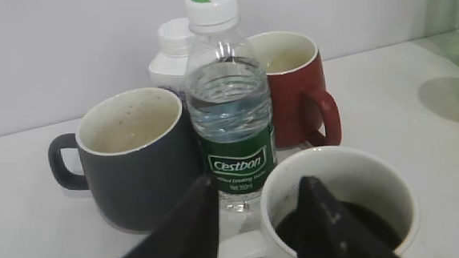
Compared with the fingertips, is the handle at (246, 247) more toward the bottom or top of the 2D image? bottom
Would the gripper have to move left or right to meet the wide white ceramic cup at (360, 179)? right
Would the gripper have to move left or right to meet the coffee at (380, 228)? right
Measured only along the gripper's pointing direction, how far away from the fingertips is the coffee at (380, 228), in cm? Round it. 9 centimeters
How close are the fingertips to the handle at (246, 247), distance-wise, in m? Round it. 0.10 meters
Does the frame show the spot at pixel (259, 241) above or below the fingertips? below
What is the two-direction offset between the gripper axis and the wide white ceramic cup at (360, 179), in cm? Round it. 7 centimeters to the right and 6 centimeters down
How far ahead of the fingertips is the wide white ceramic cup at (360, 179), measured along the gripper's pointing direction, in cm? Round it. 11 centimeters
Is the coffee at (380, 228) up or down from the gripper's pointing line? down
